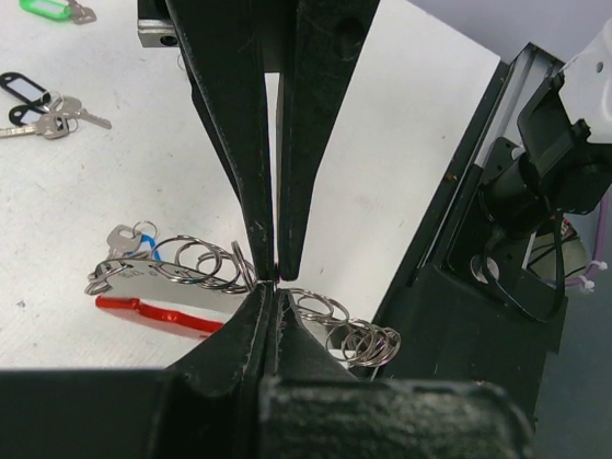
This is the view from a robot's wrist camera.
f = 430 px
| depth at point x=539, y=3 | 57 cm |
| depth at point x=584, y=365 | 39 cm |
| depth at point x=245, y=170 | 12 cm |
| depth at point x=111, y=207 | 34 cm |
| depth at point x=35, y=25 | 40 cm |
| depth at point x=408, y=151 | 45 cm |
